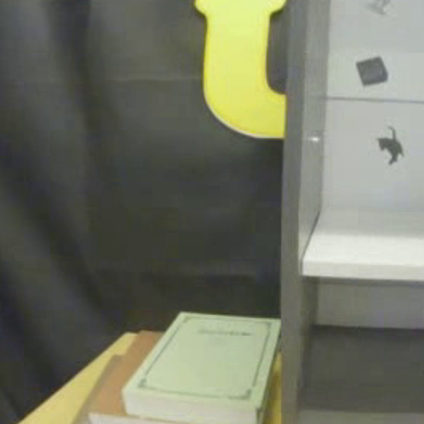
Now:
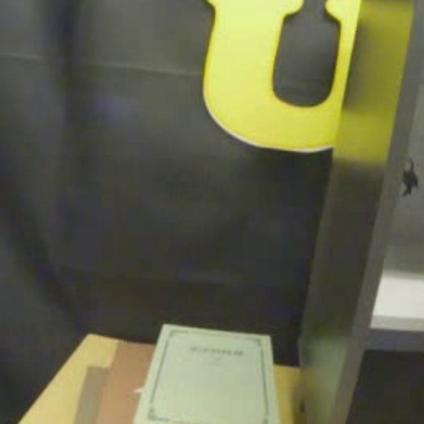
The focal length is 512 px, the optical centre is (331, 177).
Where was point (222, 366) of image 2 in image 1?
[224, 346]
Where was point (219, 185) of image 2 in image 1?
[229, 179]
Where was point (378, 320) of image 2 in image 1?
[315, 268]
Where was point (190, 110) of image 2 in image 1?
[196, 112]
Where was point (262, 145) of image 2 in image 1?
[262, 136]
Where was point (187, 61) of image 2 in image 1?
[188, 68]
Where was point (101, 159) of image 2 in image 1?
[121, 165]
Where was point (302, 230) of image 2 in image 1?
hidden
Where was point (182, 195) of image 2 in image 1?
[196, 191]
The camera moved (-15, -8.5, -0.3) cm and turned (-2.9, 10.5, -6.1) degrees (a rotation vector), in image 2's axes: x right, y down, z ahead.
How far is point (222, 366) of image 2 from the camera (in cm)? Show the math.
In image 1: (224, 346)
Lens distortion: too large to triangulate
Estimated depth: about 66.8 cm
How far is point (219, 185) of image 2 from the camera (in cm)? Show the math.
In image 1: (229, 179)
Lens distortion: small
Corrected for the turn = (229, 179) rotated by (2.9, -10.5, 6.1) degrees = (128, 136)
Disparity in x = 128 - 219 = -91 px
Pixels from centre = 128 - 331 = -203 px
Depth = (focal length * move right - pixels from centre * move ahead) / disparity = (512 * (-15) - (-203) * (-0.3)) / (-91) = (-7680 - 60.9) / (-91) = -7740.9 / (-91) = 85.1 cm
